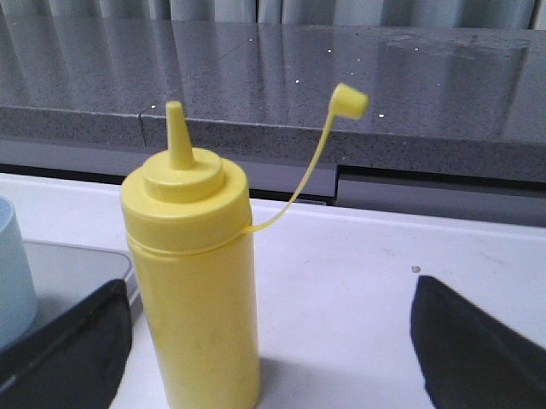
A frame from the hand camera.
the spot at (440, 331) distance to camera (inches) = 3.9
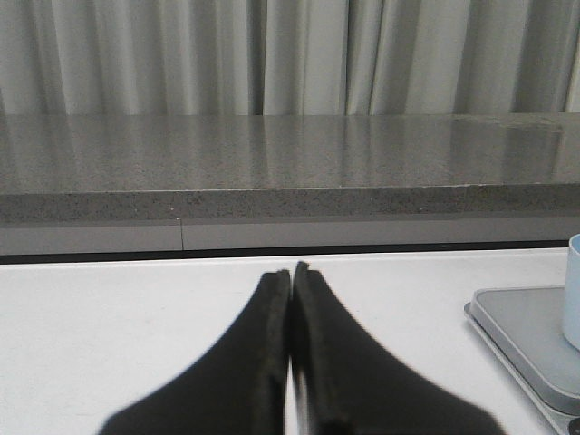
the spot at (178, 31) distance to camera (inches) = 42.0
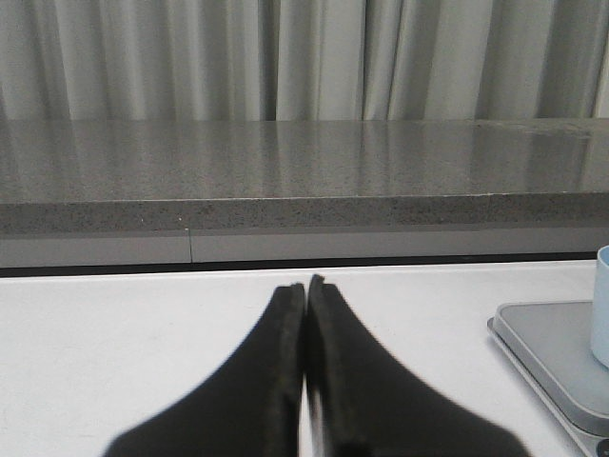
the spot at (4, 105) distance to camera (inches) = 42.4
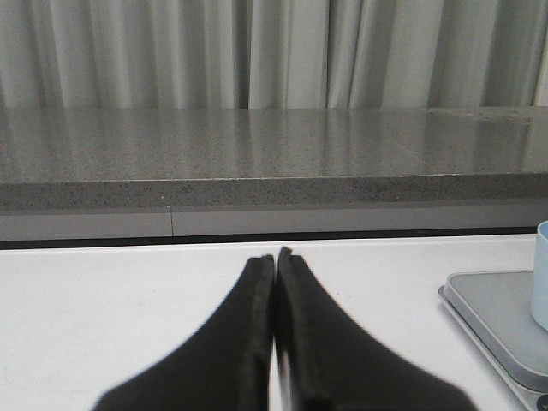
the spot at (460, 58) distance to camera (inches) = 47.7
